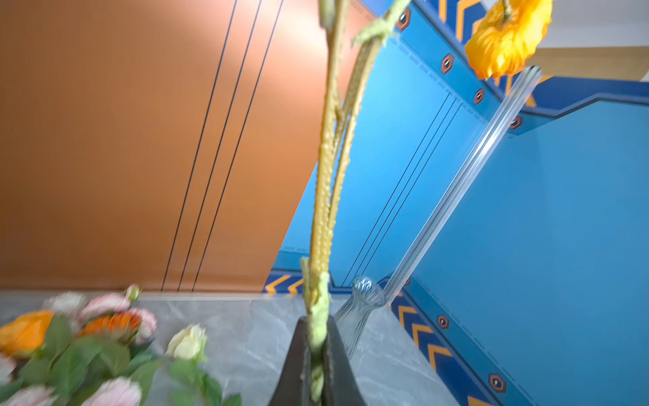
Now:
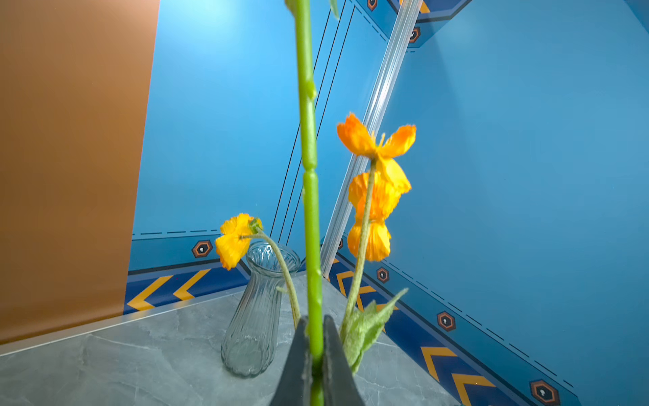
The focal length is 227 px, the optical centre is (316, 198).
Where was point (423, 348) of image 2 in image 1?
[469, 397]
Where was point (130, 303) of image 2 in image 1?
[266, 287]
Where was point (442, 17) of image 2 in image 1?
[547, 115]
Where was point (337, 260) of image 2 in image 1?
[401, 294]
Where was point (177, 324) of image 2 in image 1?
[292, 310]
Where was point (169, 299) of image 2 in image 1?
[285, 290]
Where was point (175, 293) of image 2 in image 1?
[289, 288]
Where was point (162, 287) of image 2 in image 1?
[283, 281]
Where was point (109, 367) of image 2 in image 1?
[262, 325]
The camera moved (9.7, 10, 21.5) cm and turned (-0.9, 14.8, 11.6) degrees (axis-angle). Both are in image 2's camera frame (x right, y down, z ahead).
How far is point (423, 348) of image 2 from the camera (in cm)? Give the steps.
Match in image 1: (469, 397)
Lens distortion: small, but non-square pixels can throw off triangulation
Estimated depth ≈ 63.3 cm
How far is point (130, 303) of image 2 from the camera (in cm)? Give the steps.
Match in image 1: (266, 287)
Lens distortion: small, but non-square pixels can throw off triangulation
Estimated depth ≈ 47.5 cm
